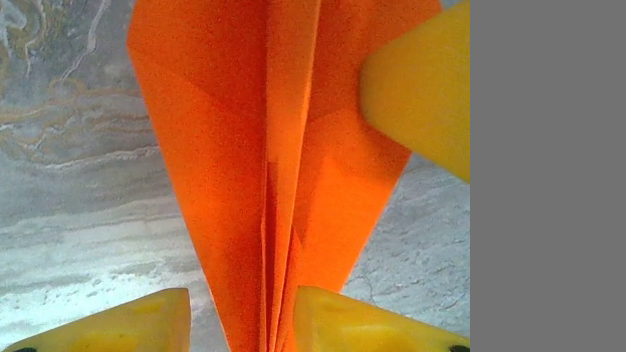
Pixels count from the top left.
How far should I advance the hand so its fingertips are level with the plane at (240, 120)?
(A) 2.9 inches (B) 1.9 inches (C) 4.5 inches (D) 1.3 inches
D
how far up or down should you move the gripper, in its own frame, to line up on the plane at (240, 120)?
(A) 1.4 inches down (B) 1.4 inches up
B
